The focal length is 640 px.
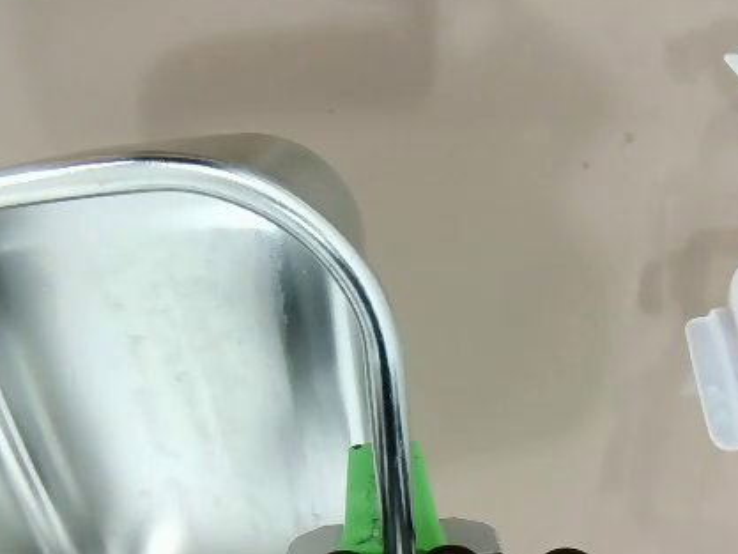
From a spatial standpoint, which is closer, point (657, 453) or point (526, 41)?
point (526, 41)

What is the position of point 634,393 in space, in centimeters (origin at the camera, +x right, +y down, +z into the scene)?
(15.7, 6.7, 35.3)

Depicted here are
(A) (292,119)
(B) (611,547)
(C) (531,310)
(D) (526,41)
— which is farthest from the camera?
(B) (611,547)

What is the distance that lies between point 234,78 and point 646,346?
0.870ft

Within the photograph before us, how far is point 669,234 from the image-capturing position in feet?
1.043

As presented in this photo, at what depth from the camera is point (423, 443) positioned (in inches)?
14.78

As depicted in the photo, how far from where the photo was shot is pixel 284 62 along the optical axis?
303mm

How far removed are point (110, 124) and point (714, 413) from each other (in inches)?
12.58

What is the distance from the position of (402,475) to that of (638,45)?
26.1cm

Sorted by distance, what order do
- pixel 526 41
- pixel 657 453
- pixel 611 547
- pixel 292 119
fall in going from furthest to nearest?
pixel 611 547 → pixel 657 453 → pixel 292 119 → pixel 526 41

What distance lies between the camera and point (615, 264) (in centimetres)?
32.7

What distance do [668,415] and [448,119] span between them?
8.65 inches

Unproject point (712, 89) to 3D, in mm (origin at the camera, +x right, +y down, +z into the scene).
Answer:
(173, -99, 288)

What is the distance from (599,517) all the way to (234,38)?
36.4 centimetres

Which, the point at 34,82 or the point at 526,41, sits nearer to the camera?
the point at 526,41

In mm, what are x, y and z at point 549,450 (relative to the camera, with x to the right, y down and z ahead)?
(110, 104, 372)

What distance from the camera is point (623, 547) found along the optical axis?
0.398 m

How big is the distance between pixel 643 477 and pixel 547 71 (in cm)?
25.7

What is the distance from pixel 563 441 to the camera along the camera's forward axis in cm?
36.9

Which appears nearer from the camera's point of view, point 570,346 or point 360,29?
point 360,29

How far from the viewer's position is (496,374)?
356mm

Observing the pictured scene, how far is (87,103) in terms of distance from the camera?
1.038 ft

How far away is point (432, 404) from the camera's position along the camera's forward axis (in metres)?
0.365
